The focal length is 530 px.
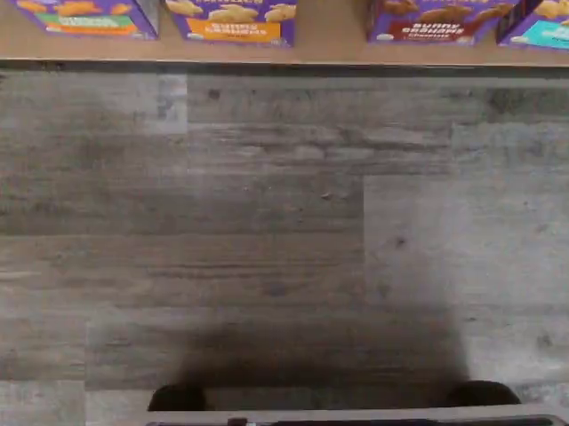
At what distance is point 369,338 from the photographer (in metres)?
0.754

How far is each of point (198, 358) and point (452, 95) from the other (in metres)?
0.516

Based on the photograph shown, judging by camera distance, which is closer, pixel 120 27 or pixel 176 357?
pixel 120 27

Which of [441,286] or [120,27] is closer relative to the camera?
[120,27]

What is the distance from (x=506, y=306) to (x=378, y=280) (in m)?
0.184

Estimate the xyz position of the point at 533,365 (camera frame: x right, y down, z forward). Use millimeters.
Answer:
(340, 201, 761)

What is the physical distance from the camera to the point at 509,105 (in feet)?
2.520

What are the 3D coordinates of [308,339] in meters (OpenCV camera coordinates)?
(0.024, 0.164, 0.752)

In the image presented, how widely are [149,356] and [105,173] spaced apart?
0.262 meters

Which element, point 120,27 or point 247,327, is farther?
point 247,327

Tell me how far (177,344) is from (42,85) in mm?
406

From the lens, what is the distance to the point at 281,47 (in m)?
0.689

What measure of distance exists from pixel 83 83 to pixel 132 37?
12.4cm

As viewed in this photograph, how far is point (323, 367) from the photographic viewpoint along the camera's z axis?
2.465 ft

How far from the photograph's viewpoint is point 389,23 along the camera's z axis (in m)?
0.622

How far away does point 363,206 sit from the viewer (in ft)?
2.489

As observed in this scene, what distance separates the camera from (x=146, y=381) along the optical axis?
744 millimetres

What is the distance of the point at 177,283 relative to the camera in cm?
74.9

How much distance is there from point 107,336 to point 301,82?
448 mm

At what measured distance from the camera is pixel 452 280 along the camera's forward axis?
760 mm

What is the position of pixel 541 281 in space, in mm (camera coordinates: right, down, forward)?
(353, 84, 763)
